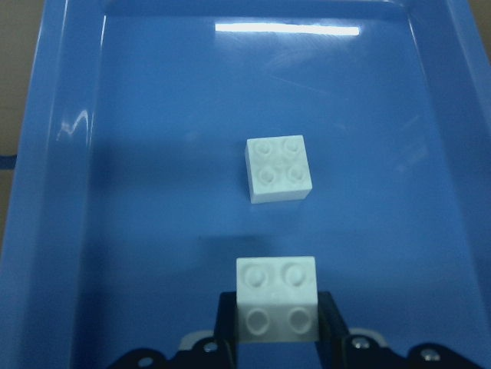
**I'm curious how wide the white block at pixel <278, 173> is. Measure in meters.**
0.032 m

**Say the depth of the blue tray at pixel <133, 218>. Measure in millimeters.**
196 mm

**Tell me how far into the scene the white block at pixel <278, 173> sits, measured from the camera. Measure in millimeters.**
190 mm

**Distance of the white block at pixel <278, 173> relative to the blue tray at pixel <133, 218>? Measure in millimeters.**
83 mm

